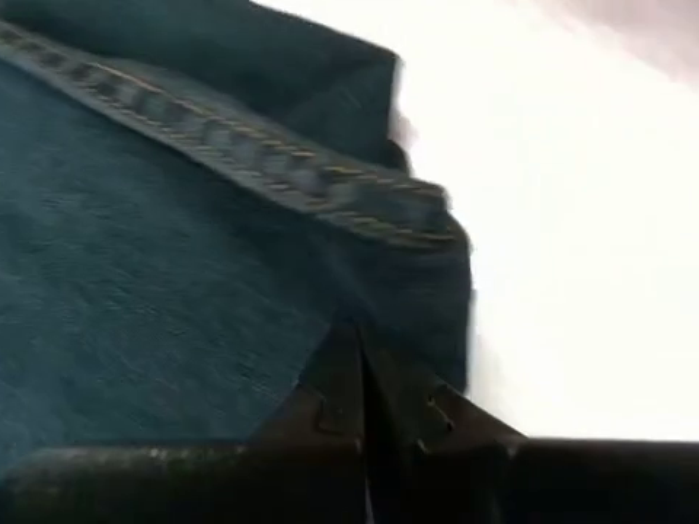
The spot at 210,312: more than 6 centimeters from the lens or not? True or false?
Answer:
true
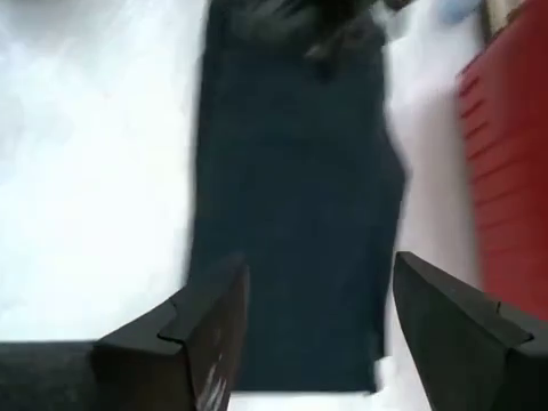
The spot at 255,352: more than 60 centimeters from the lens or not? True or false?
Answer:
false
